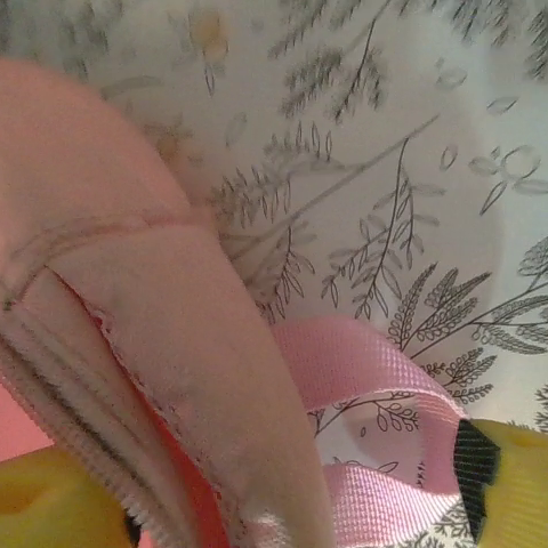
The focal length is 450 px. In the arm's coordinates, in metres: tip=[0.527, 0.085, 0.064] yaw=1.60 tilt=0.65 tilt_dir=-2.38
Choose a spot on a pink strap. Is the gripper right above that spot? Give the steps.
Pink strap: at (369, 378)
Spot straight below the gripper: (303, 443)
Gap right in the picture ≈ 0.004 m
Gap up in the picture ≈ 0.009 m
Picture right, in the arm's axes = (cos(yaw), sin(yaw)) = (cos(1.60), sin(1.60)) = (-0.029, 1.000)
Picture up, in the arm's axes = (-sin(yaw), cos(yaw)) = (-1.000, -0.029)
Move = gap right · picture right + gap up · picture up = 0.004 · (-0.029, 1.000) + 0.009 · (-1.000, -0.029) = (-0.009, 0.004) m
New position = tip + move = (0.527, 0.085) + (-0.009, 0.004) = (0.518, 0.089) m
Length of the move = √((-0.009)² + 0.004²) = 0.010 m
Lined up (within 0.02 m)? 0.010 < 0.02, so yes
